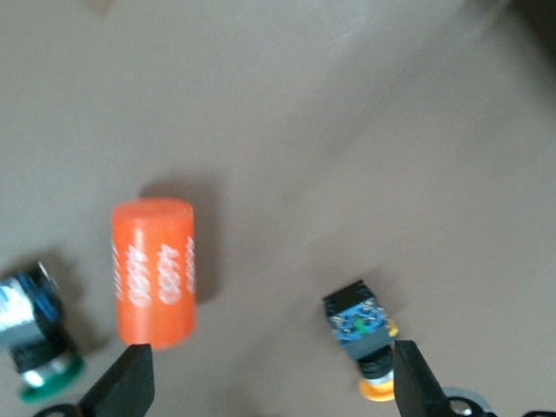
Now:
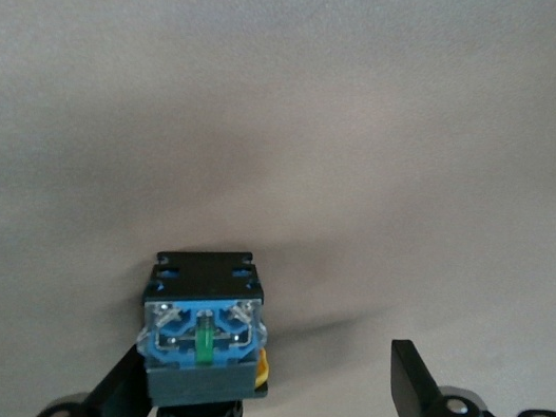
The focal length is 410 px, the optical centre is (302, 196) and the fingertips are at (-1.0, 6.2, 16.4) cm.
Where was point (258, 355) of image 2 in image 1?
[385, 321]
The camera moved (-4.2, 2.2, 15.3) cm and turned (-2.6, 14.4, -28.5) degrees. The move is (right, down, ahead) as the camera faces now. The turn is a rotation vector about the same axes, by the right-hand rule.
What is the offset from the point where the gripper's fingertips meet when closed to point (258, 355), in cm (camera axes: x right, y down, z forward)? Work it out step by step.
Same point in image 1: (385, 321)
Lens distortion: small
Without the rotation = (385, 321) rotated by (2.6, -14.4, 28.5) degrees = (221, 301)
Shift in y = 301 - 355 = -54 px
Pixels from centre = 301 - 196 = 105 px
Depth = (focal length * move down - pixels from centre * move ahead) / shift = (410 * 2.2 - 105 * 15.3) / (-54) = (902 - 1606.5) / (-54) = -704.5 / (-54) = 13.0 cm
Right of the camera = (x - centre x) * depth / focal length = (258 - 302) * 13.0 / 410 = -1.4 cm
Down from the camera = (y - centre y) * depth / focal length = (355 - 196) * 13.0 / 410 = 5.0 cm
Offset = (right, down, depth) - fingertips = (-1.4, 5.0, 13.0) - (-1.0, 6.2, 16.4) = (-0.4, -1.2, -3.4) cm
Would closing now pinch that exact spot? maybe
